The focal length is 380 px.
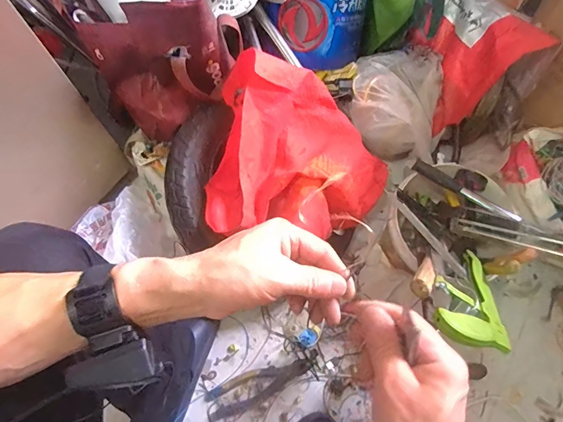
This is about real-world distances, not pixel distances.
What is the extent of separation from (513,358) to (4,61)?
1002 millimetres

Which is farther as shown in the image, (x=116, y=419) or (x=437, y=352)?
(x=116, y=419)

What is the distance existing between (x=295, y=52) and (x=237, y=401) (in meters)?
0.716

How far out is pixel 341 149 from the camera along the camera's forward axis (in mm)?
670

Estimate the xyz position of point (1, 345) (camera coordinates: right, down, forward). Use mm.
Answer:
(-204, 98, 283)

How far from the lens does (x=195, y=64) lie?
625 mm

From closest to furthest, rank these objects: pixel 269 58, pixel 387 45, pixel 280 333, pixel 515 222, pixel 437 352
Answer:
pixel 437 352 < pixel 269 58 < pixel 515 222 < pixel 280 333 < pixel 387 45

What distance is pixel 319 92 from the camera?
0.695 meters

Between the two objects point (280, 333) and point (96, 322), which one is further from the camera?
point (280, 333)

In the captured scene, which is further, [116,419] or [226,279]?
[116,419]

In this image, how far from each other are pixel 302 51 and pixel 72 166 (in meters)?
0.514

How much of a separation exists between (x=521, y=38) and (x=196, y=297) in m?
0.734

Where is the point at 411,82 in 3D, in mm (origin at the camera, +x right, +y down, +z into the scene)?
(275, -271, 800)

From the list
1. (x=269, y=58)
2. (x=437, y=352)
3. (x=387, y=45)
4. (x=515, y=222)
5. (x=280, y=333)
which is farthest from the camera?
(x=387, y=45)

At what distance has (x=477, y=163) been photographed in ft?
2.611

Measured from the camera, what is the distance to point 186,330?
678 millimetres

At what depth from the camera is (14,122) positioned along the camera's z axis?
593 mm

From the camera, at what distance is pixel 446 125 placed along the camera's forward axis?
82.8 centimetres

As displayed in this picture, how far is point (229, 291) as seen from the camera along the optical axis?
0.294 m

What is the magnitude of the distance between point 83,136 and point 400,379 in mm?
686

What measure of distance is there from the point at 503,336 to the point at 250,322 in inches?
17.83

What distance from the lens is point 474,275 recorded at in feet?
2.074

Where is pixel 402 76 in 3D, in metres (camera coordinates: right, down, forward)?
(0.257, -0.287, 0.806)
